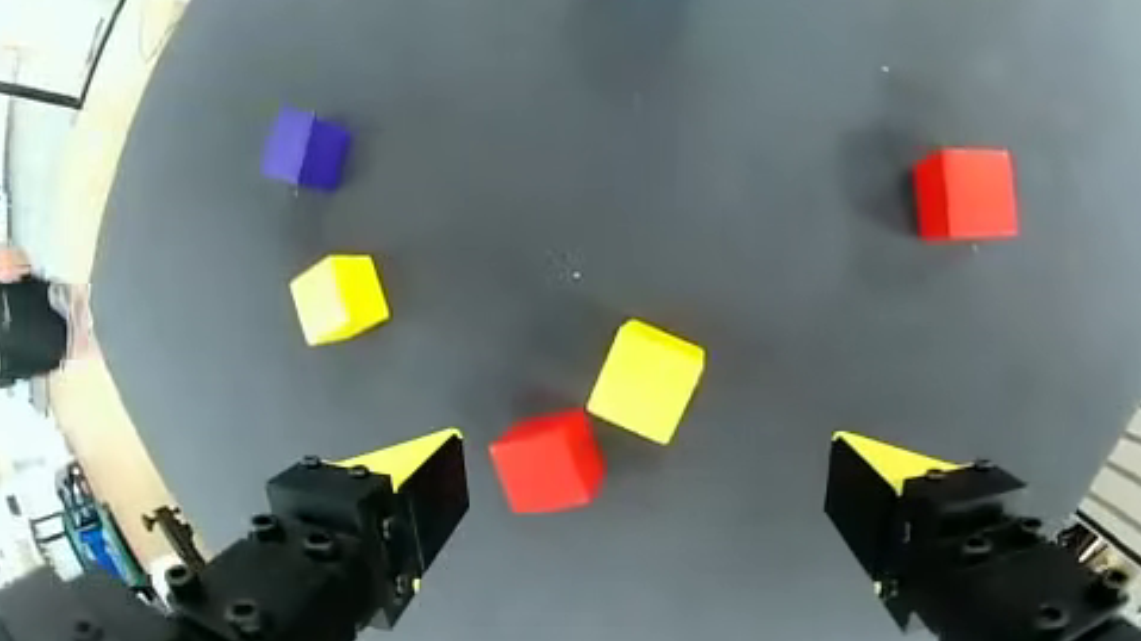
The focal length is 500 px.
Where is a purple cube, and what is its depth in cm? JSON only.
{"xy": [306, 148], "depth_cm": 18.3}
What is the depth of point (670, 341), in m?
0.174
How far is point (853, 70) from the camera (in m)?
0.179
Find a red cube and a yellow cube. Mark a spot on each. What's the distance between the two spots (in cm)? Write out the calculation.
Red cube: at (546, 458), depth ≈ 16.4 cm
Yellow cube: at (646, 380), depth ≈ 15.9 cm
Offset in the image plane ≈ 4.7 cm
Depth offset = 16.4 − 15.9 = 0.5 cm
Straight-line distance = √(offset in the image plane² + depth offset²) = √(4.7² + 0.5²) = 4.7 cm
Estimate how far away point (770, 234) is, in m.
0.183
